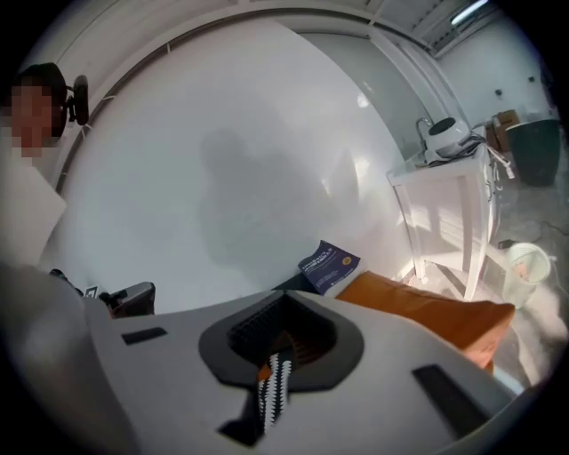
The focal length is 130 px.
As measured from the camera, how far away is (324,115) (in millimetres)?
568

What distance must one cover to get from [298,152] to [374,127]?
534 mm

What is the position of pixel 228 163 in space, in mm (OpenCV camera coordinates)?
(-248, -275, 543)

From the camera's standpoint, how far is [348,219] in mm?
626

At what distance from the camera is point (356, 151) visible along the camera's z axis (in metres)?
0.603

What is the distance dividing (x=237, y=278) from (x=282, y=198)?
0.425 metres

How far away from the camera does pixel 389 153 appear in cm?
62.7

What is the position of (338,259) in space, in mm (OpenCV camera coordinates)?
(196, 122, 464)

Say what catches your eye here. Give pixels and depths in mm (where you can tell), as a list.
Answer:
- orange cushion [428,306]
- book [329,264]: 472 mm

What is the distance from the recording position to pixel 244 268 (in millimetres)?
590

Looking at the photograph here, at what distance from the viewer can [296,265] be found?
613 millimetres

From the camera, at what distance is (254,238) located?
1.915 ft

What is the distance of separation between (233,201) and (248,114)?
0.437m

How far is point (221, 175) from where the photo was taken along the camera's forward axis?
54.5cm

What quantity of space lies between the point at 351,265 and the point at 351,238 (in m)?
0.277
